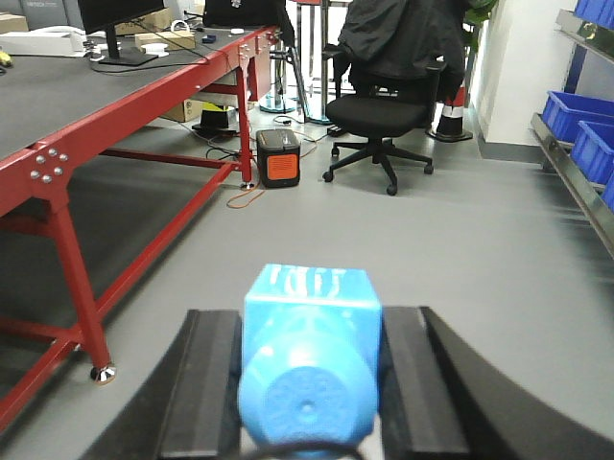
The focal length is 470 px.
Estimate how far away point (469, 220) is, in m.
2.294
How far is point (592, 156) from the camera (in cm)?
191.8
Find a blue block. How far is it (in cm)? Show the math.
Location: (312, 320)
Endpoints: (242, 353), (377, 359)
Size in the image = √((377 - 242)² + (359 - 353)²) = 135 px
True size ≈ 2.7 cm
Distance = focal length · true size / size in the image = 470 · 2.7 / 135 = 9.4 cm
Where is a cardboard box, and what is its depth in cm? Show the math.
Location: (179, 38)
Endpoints: (135, 43), (193, 39)
Size in the image = √((193 - 135)² + (43 - 39)²) = 58 px
True size ≈ 24.0 cm
Distance = focal length · true size / size in the image = 470 · 24.0 / 58 = 194.5 cm
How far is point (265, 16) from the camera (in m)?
2.557
